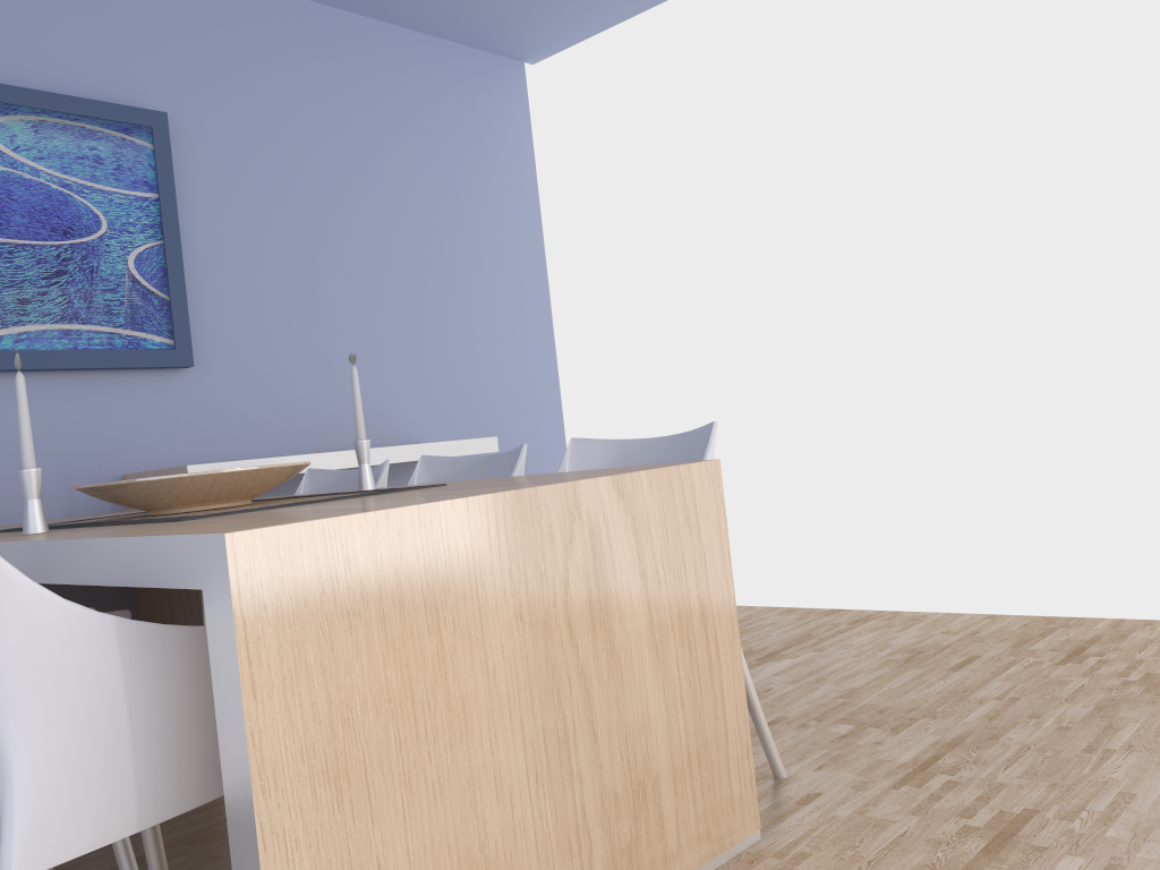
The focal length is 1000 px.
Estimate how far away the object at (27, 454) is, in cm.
191.4
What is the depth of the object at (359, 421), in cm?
247.4
